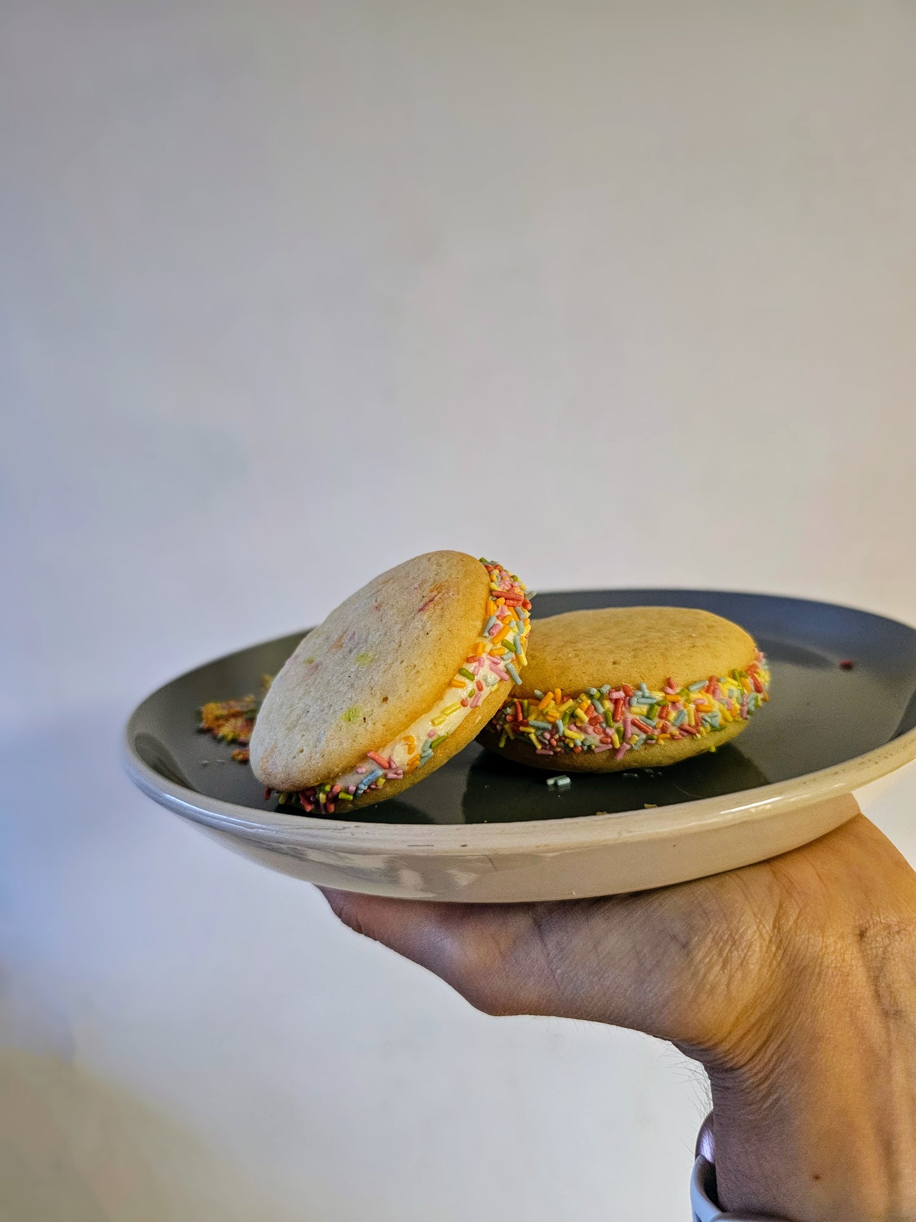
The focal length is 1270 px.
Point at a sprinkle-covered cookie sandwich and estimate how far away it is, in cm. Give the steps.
Pixel: (631, 690)
Edges: (486, 727), (765, 664)
Span in pixels = sqrt((765 - 486)**2 + (727 - 664)**2) = 286 px
Physical span ~ 7.4 cm
Depth = focal length * physical span / span in pixels = 1270 * 7.4 / 286 = 32.9 cm
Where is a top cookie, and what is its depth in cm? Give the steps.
Pixel: (378, 671)
Edges: (258, 776), (497, 566)
Span in pixels = sqrt((497 - 258)**2 + (776 - 566)**2) = 318 px
Physical span ~ 7.8 cm
Depth = focal length * physical span / span in pixels = 1270 * 7.8 / 318 = 31.2 cm
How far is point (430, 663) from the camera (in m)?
0.302
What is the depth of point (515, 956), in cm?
30.9
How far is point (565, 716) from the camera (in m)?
0.322
